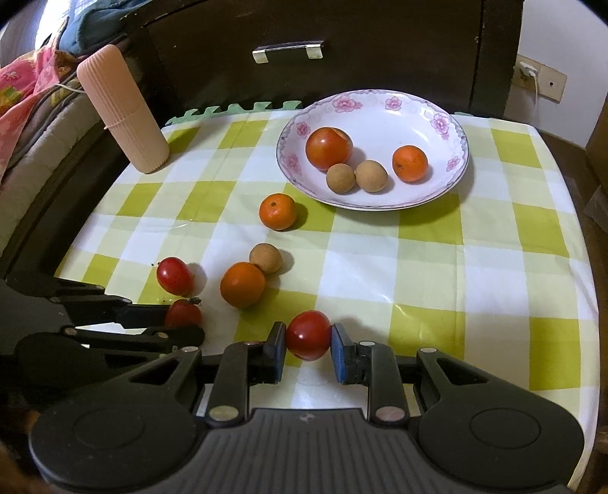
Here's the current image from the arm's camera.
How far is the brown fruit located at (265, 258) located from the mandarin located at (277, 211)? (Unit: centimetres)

4.4 cm

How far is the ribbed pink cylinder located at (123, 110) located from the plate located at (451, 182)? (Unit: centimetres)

35.6 cm

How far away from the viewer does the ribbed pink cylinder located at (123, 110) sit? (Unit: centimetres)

24.8 cm

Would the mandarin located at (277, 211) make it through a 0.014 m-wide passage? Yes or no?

no

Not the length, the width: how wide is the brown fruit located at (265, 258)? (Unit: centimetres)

2.8 cm

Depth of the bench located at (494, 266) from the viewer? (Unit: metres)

0.193 m

